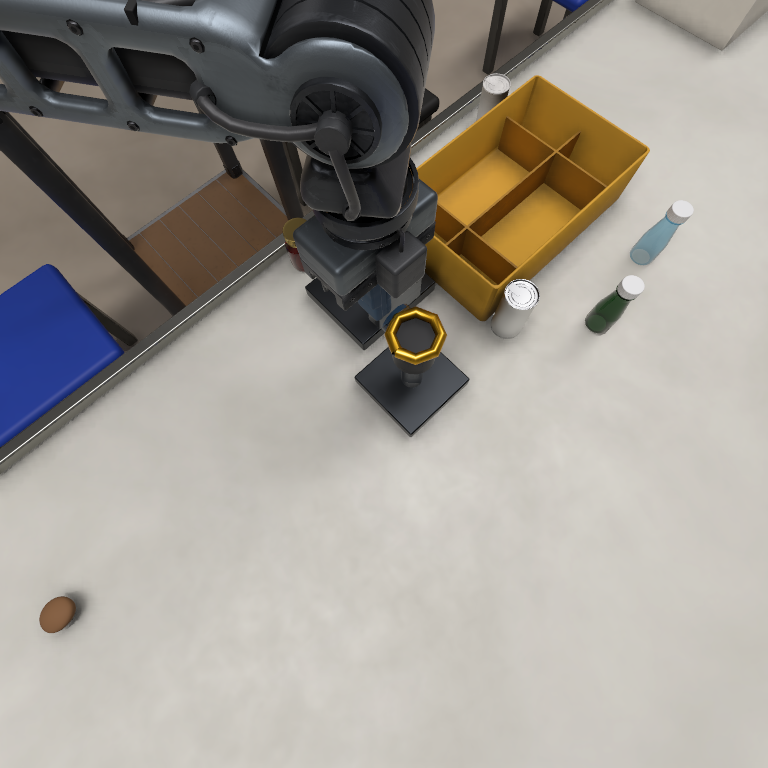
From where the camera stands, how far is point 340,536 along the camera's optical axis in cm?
68.8

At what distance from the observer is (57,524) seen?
70.7cm

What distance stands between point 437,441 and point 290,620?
1.154 feet

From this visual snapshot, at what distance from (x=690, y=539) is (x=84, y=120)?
0.85 metres

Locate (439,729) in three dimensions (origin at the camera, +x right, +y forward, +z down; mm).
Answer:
(76, 604, 476)

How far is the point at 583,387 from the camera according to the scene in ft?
2.47

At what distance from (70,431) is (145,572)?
281 mm

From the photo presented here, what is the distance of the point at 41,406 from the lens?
1.12 m

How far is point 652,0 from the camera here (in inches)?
40.38

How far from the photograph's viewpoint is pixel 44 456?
29.26 inches

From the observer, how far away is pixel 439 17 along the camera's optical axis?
7.193 feet

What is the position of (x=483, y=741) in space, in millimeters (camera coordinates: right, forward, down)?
(136, 599, 488)

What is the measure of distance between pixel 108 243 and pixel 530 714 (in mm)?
1285

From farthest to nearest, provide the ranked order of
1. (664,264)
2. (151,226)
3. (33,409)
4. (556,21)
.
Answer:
(556,21) → (151,226) → (33,409) → (664,264)

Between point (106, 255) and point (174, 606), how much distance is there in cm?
164.8

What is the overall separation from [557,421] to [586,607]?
0.922ft

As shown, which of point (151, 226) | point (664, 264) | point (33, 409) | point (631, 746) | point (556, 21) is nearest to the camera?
point (631, 746)

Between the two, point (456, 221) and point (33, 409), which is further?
point (33, 409)

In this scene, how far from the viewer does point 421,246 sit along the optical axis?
0.983 feet

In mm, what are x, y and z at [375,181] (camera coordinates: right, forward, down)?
(-4, 231, -107)

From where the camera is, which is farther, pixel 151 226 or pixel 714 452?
pixel 151 226

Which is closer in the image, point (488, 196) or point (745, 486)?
point (745, 486)

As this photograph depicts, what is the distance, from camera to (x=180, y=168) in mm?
1935
